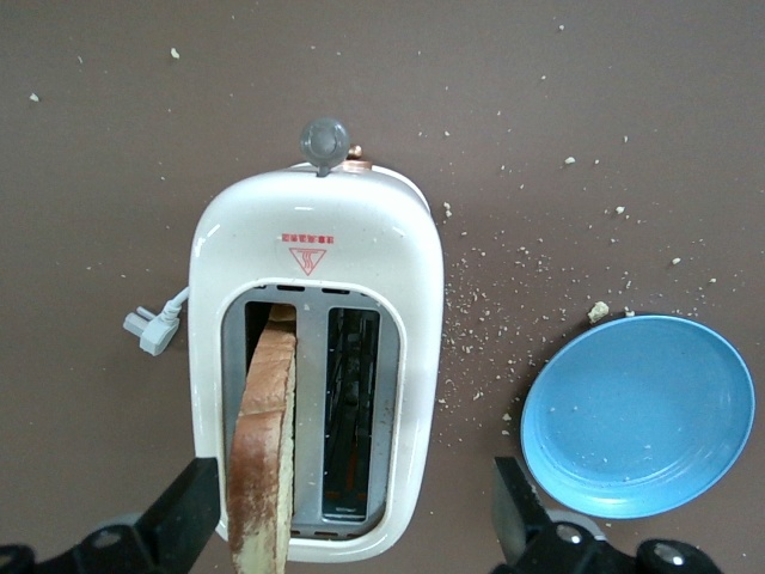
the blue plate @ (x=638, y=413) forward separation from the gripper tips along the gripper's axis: 0.24 m
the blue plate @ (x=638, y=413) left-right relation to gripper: right
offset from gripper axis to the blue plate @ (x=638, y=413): 0.23 m right and 0.07 m down
